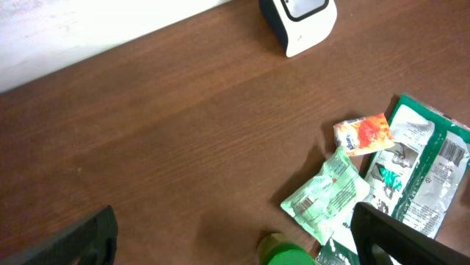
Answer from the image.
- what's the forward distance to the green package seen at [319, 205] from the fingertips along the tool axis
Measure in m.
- About 0.190 meters
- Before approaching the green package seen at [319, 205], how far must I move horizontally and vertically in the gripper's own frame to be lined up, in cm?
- 11.9 centimeters to the right and 17.0 centimeters down
